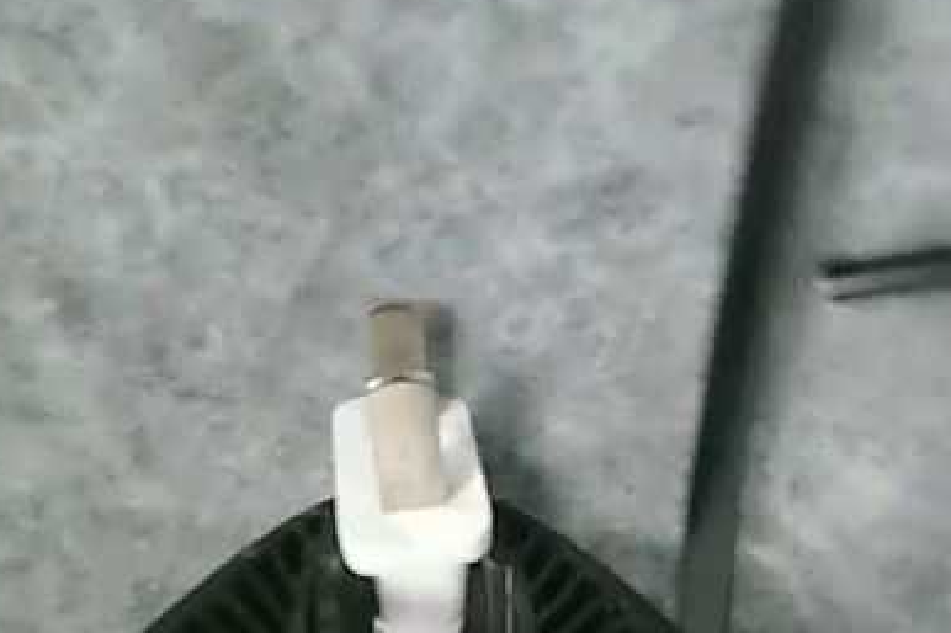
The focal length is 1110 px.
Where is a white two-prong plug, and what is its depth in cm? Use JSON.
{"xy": [415, 516], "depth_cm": 10.8}
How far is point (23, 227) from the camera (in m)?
0.12
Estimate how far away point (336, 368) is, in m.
0.12
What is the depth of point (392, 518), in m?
0.11
